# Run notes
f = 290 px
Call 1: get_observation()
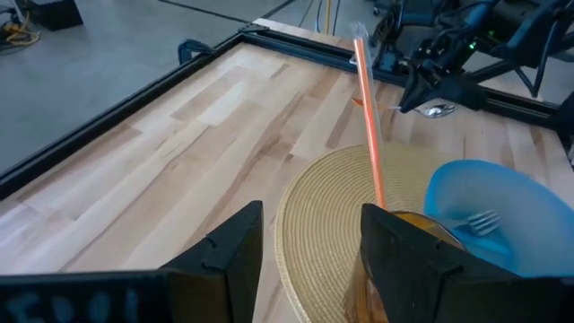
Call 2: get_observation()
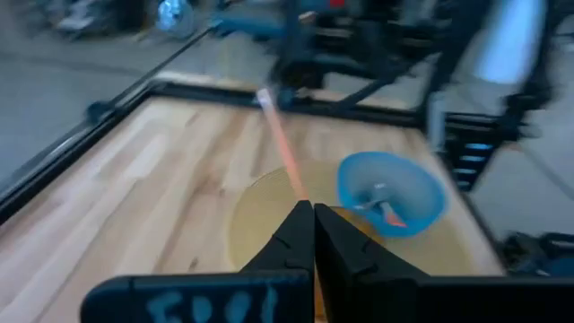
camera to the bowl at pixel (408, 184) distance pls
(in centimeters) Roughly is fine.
48
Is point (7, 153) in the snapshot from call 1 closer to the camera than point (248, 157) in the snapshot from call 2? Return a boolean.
false
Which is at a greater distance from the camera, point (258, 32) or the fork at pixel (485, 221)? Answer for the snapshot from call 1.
point (258, 32)
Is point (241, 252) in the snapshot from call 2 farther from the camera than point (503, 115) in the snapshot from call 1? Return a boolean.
false
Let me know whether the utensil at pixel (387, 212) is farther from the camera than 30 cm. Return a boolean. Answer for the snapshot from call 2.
true
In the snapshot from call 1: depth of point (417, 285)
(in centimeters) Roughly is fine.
7
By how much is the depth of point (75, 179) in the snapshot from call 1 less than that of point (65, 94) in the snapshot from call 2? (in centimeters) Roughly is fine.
201
